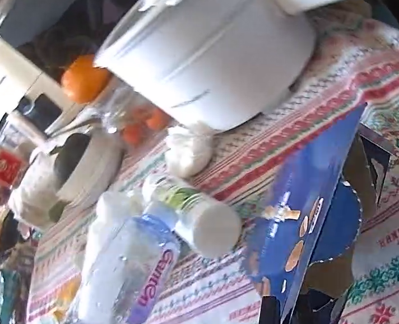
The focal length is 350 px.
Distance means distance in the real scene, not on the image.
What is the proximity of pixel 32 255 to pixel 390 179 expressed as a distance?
3.045 ft

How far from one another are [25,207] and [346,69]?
89.2 centimetres

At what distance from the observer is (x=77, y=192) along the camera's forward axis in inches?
23.74

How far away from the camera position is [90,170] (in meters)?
0.595

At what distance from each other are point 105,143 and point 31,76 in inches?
11.51

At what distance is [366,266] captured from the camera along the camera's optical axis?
0.203m

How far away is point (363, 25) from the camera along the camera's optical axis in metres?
0.364

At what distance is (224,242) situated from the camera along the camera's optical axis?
0.305m

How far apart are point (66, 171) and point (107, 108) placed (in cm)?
15.2

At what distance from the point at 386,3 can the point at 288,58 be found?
485 mm

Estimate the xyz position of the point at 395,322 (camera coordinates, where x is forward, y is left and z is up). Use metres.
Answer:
(0.165, -0.115, -0.095)

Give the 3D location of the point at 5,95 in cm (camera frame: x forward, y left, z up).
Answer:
(74.3, 48.3, 17.5)

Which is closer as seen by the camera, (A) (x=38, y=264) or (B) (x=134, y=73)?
(B) (x=134, y=73)

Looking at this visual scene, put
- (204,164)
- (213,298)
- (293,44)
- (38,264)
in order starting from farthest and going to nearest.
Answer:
(38,264)
(204,164)
(293,44)
(213,298)

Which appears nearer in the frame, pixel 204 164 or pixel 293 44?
pixel 293 44

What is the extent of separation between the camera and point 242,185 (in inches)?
13.74

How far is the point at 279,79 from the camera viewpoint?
36.2cm

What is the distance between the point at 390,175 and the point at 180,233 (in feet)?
0.621

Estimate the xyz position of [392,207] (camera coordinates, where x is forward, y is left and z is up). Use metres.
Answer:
(0.212, -0.133, -0.030)

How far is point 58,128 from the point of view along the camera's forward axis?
787 millimetres

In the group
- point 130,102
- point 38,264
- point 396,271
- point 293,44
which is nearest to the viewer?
point 396,271

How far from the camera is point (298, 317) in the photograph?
10.0cm

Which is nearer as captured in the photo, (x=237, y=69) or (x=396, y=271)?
(x=396, y=271)
